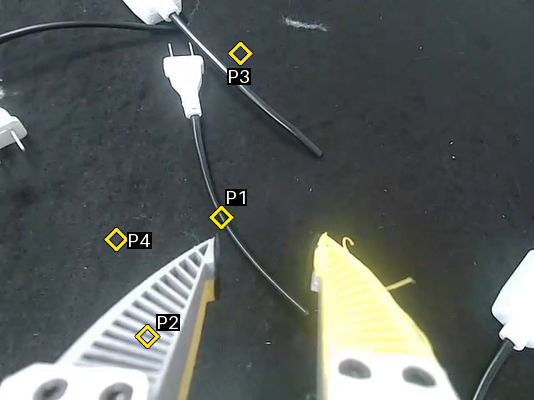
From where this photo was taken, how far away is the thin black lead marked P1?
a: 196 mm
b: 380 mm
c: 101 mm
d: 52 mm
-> a
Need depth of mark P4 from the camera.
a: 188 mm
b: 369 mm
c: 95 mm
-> a
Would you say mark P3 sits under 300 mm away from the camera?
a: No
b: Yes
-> b
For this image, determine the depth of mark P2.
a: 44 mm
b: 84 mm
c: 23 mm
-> b
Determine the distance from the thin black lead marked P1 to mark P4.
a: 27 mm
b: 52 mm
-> b
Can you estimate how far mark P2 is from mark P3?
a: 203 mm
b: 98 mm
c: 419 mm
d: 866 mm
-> a
